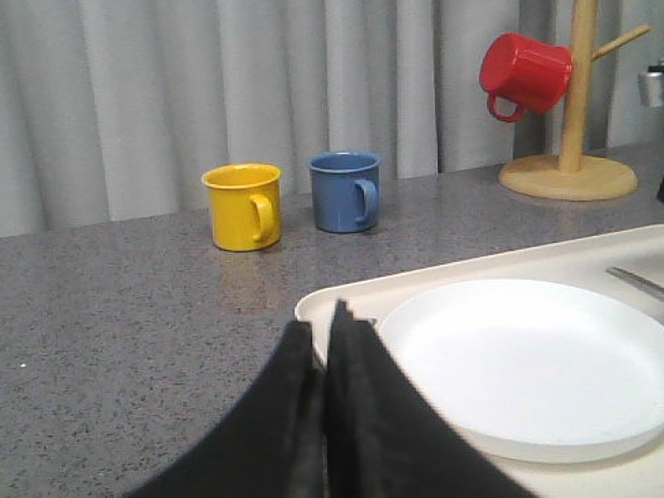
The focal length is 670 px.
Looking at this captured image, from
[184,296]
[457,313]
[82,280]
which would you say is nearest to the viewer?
[457,313]

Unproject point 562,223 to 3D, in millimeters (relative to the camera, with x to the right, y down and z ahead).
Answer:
(233, -26, 677)

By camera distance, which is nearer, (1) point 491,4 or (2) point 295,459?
(2) point 295,459

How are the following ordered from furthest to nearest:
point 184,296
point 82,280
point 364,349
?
point 82,280 → point 184,296 → point 364,349

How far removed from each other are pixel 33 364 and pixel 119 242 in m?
0.234

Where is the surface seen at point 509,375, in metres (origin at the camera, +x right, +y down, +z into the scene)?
(0.112, 0.080, 0.427)

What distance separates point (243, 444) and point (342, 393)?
2.4cm

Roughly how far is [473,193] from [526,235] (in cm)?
14.5

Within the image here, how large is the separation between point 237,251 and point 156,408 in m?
0.251

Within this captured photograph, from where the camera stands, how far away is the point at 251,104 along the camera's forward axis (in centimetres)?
75.6

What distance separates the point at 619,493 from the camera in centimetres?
33.5

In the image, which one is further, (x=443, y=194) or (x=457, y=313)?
(x=443, y=194)

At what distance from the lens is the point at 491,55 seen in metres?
0.748

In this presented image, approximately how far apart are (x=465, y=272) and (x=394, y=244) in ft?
0.324

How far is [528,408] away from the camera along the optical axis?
0.396 metres

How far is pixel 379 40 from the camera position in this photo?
2.590 ft

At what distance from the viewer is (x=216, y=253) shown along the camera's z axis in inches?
25.57

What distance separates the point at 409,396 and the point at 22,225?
715mm

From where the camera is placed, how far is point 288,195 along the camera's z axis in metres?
0.810

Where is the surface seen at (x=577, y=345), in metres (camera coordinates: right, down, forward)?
(0.165, 0.065, 0.456)

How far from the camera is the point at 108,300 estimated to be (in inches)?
22.15

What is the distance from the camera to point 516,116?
749 millimetres

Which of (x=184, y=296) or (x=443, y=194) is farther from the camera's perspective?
(x=443, y=194)
